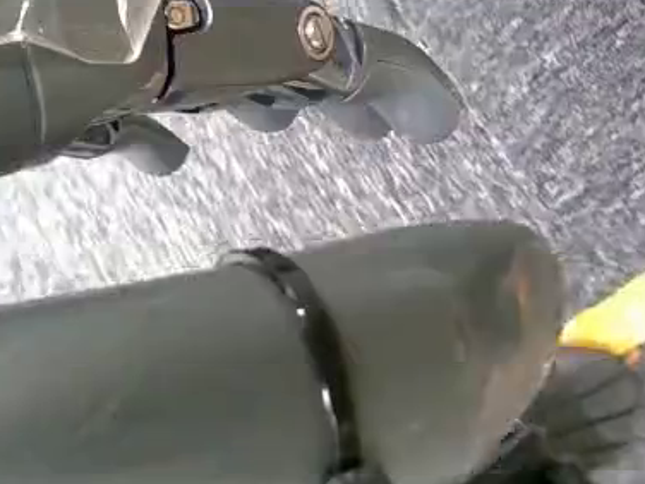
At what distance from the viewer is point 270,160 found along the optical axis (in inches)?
29.49

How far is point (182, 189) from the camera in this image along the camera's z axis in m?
0.80

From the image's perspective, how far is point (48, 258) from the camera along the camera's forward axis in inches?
34.78

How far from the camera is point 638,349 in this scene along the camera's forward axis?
596mm

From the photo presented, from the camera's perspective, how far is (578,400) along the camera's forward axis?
603 mm

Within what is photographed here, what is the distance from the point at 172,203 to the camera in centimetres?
80.1

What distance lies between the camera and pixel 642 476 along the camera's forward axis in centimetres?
59.2

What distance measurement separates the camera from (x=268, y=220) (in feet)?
2.46

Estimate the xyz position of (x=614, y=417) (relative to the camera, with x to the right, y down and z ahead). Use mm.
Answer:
(233, 142, 590)

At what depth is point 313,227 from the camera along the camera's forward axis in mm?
727

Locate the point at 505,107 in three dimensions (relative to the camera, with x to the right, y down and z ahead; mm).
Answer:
(154, -113, 649)
